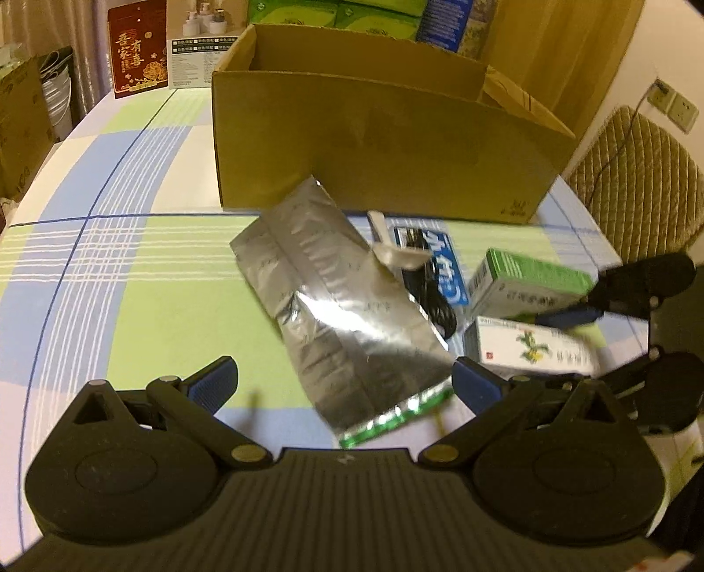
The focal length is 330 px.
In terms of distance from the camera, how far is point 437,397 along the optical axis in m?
0.17

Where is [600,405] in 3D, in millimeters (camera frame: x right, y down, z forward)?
(73, 36, 68)

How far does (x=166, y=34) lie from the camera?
341 millimetres

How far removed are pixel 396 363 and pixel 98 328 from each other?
0.21 m

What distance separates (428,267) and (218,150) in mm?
179

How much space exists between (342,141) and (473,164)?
121mm

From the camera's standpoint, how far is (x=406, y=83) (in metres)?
0.39

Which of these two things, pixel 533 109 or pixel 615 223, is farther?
pixel 615 223

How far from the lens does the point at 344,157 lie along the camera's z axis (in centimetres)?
24.9

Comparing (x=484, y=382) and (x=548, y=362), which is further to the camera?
(x=548, y=362)

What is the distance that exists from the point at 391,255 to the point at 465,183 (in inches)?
5.69

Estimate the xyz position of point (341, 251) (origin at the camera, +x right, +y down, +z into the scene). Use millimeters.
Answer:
(-3, -18, 202)

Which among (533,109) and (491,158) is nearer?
(491,158)

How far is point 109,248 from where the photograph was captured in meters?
0.23

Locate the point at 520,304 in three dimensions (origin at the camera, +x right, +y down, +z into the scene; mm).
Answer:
(131, 18, 222)

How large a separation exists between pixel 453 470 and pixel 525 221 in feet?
1.18

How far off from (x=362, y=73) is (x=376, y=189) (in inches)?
8.29

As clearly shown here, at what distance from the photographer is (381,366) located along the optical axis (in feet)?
0.56

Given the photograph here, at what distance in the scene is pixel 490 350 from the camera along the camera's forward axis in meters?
0.20

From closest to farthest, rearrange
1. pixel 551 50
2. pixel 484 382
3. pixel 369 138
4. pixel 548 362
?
1. pixel 484 382
2. pixel 548 362
3. pixel 369 138
4. pixel 551 50

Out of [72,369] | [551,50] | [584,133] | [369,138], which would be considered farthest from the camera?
[584,133]

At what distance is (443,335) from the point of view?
19.2 cm

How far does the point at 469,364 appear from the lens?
0.402 ft
